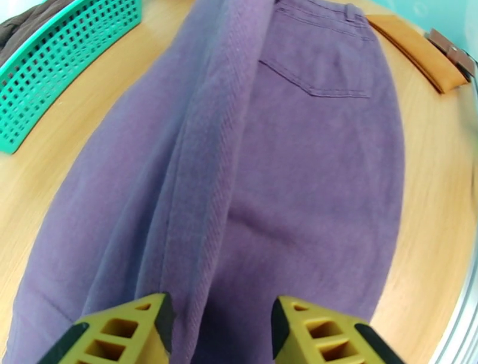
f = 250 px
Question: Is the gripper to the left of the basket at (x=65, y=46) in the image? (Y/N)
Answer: N

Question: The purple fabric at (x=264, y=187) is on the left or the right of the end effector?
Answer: Right.

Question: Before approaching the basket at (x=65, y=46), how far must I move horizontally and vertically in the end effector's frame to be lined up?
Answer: Move 20 centimeters to the left and 13 centimeters up.

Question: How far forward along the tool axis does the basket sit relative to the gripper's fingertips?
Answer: It's 22 centimeters.

